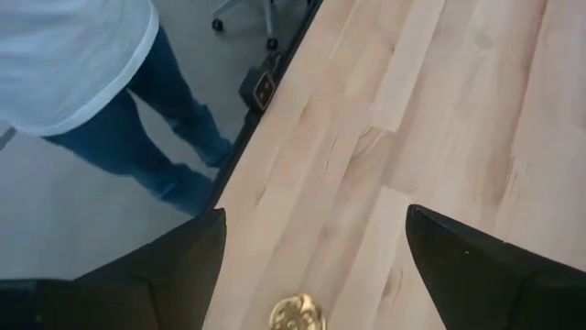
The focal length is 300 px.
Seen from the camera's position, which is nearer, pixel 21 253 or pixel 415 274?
pixel 415 274

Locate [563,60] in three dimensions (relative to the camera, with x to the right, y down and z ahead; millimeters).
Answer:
(376, -145, 405)

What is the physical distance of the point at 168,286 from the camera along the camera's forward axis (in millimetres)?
63

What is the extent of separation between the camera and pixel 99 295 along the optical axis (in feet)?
0.14

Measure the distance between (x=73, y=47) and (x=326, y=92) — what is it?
46.4 centimetres

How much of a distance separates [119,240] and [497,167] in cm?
133.1

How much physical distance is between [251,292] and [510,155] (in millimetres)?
368

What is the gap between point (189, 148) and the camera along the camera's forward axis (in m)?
1.30

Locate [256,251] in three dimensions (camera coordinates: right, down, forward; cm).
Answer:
(-4.3, 10.9, 38.3)

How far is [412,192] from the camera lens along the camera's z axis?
0.38 m

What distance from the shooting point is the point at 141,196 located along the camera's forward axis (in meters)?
1.29

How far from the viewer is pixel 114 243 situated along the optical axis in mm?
1227

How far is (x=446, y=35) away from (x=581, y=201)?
0.28 meters

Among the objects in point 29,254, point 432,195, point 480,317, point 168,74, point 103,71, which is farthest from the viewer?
point 29,254

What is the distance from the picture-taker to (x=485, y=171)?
37.0cm

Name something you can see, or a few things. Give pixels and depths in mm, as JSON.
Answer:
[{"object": "person", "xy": [82, 74], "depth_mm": 566}]

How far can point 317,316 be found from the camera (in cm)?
34.1

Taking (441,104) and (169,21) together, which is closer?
(441,104)
